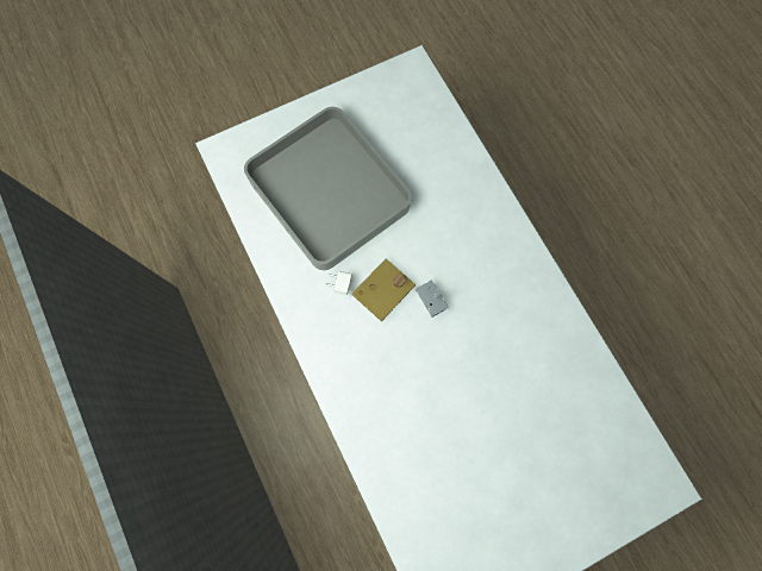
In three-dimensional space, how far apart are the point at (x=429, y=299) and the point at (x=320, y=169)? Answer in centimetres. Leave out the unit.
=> 34
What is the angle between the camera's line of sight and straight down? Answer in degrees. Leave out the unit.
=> 14
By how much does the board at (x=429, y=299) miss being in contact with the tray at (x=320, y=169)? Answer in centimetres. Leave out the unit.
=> 13
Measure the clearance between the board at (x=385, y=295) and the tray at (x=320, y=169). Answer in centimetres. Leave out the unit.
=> 5
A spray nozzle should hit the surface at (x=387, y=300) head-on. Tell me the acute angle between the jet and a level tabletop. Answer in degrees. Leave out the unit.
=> 89
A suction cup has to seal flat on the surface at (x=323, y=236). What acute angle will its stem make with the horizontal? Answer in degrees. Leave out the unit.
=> 90
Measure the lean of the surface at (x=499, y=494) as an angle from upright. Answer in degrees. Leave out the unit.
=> 90
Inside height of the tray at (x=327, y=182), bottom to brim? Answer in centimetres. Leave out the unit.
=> 4
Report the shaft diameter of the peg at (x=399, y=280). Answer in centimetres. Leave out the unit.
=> 2
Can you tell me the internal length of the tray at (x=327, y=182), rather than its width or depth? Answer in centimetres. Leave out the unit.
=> 25
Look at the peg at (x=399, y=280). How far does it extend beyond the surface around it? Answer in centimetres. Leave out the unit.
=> 1
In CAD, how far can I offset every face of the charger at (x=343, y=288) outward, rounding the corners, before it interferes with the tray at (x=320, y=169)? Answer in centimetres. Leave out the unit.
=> 1
